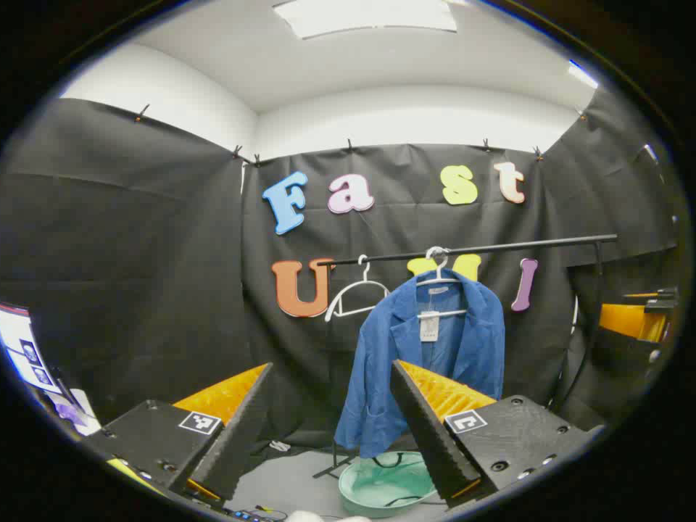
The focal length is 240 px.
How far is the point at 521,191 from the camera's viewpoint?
831mm

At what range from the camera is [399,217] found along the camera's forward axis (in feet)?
3.15

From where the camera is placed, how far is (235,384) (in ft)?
0.34

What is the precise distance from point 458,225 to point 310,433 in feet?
4.62

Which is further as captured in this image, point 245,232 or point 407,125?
point 407,125

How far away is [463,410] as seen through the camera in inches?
3.09

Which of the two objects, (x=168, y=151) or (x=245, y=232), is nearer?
(x=168, y=151)

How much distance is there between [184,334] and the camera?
0.67 metres

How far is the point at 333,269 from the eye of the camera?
1.00 metres

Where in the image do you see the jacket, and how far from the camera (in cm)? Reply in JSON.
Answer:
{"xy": [432, 356], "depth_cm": 51.5}

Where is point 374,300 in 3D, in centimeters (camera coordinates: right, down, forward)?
(11.3, 18.9, 96.4)

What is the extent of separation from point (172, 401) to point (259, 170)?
125.8 cm

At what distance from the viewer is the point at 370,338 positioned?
1.627ft

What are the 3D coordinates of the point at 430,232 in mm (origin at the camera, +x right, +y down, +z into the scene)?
(348, -138, 929)

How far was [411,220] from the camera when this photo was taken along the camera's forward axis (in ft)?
3.12

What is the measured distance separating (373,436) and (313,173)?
3.998 feet

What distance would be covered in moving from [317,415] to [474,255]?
118.5cm

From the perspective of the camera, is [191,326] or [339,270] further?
[339,270]
